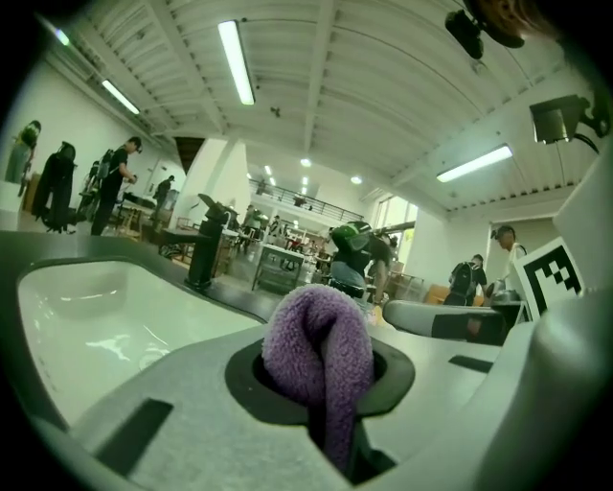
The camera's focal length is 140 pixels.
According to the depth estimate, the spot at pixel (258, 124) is 7 feet from the camera.
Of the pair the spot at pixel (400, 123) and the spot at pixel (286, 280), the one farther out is the spot at pixel (286, 280).
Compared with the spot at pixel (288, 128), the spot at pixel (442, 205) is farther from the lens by 2 feet.
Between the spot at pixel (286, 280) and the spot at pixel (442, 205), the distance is 14 feet.
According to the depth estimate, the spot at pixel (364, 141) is 7 feet from the camera.
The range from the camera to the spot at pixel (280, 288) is 8 feet.
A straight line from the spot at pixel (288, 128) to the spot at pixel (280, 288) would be 10 feet long.
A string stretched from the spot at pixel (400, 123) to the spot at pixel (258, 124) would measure 8 feet.
